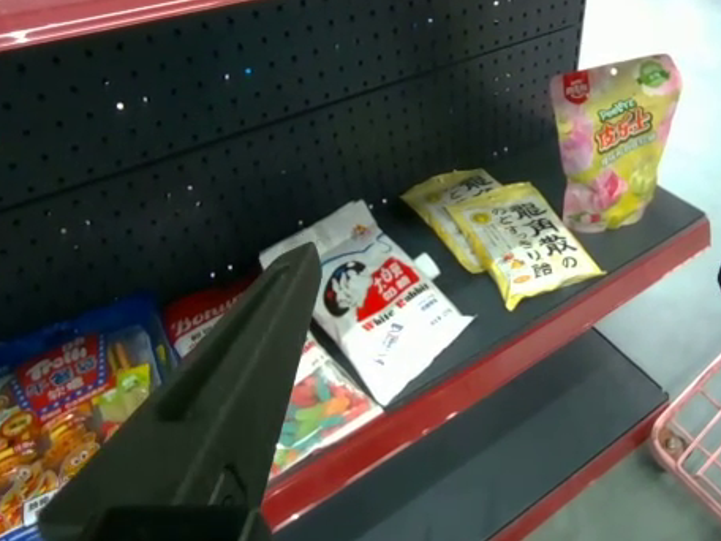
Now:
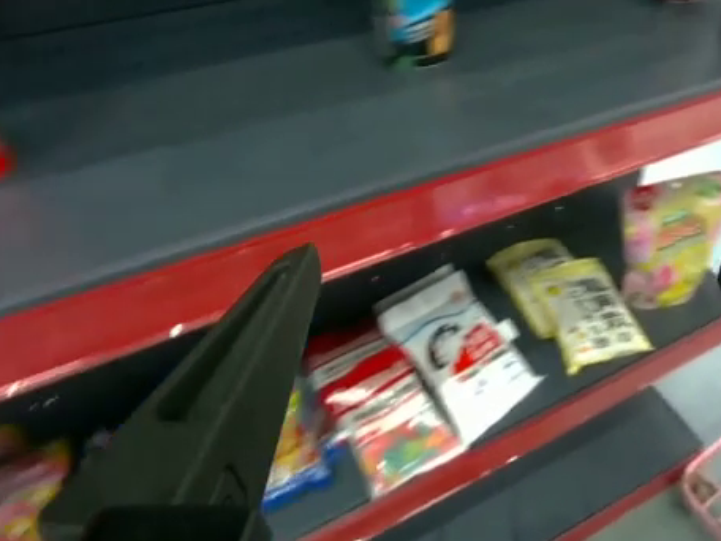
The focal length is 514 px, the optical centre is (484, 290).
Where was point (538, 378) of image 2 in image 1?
[466, 320]
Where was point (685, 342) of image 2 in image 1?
[640, 263]
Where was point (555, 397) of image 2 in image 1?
[495, 337]
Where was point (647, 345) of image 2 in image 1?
[597, 270]
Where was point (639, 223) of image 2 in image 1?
[574, 119]
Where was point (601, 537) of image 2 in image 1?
[568, 510]
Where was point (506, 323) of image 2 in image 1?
[424, 258]
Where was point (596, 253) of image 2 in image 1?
[529, 179]
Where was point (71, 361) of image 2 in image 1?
out of view
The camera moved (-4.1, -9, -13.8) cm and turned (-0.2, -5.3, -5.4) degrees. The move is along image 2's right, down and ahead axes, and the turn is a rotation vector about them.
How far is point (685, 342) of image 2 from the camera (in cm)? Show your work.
In image 1: (640, 263)
Lens distortion: small
Corrected for the turn = (640, 263) rotated by (0.2, 5.3, 5.4) degrees = (696, 278)
Parallax in y = 278 - 342 = -64 px
Pixels from centre = 278 - 290 = -12 px
Depth = (focal length · move down - pixels from centre · move ahead) / parallax = (514 · (-9) - (-12) · (-13.8)) / (-64) = (-4626 - 165.6) / (-64) = -4791.6 / (-64) = 74.9 cm
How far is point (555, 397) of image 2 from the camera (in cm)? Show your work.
In image 1: (495, 337)
Lens distortion: small
Corrected for the turn = (495, 337) rotated by (0.2, 5.3, 5.4) degrees = (538, 339)
Parallax in y = 339 - 397 = -58 px
Pixels from centre = 339 - 290 = 49 px
Depth = (focal length · move down - pixels from centre · move ahead) / parallax = (514 · (-9) - 49 · (-13.8)) / (-58) = (-4626 - (-676.2)) / (-58) = -3949.8 / (-58) = 68.1 cm
